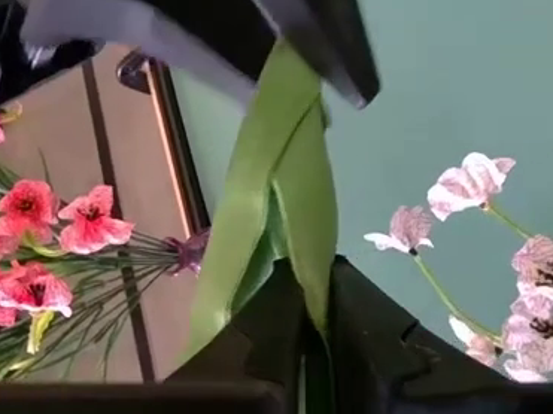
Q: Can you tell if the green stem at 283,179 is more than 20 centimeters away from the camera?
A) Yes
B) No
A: B)
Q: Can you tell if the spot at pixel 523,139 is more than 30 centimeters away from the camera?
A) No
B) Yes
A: B)
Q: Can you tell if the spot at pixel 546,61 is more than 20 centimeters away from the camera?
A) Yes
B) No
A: A)
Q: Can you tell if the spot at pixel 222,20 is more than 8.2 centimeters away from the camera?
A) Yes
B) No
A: A)
